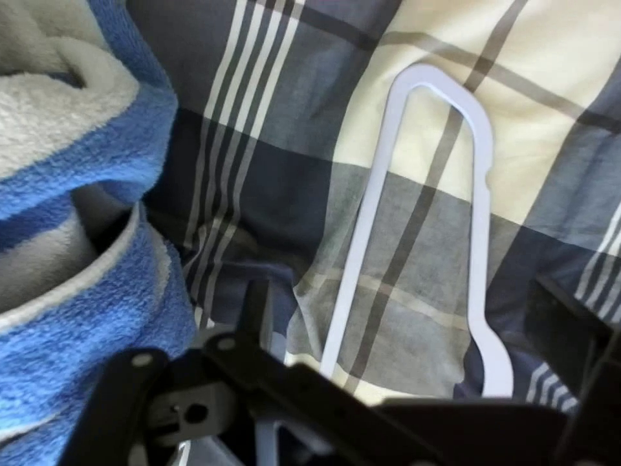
Q1. Please report the distance between the lens and the surface at (242,261). [millimetres] Leave out the unit.
A1. 323

Q2. Assess if the surface at (107,391) is at a larger distance from the camera than the surface at (63,138). Answer yes or no.
A2. No

Q3. For this image, is the surface at (576,51) less than 100 millimeters away from the camera? Answer yes or no.
A3. No

Q4. What is the distance between the camera and the surface at (576,251)? [millimetres] Leave out the unit.
A4. 321

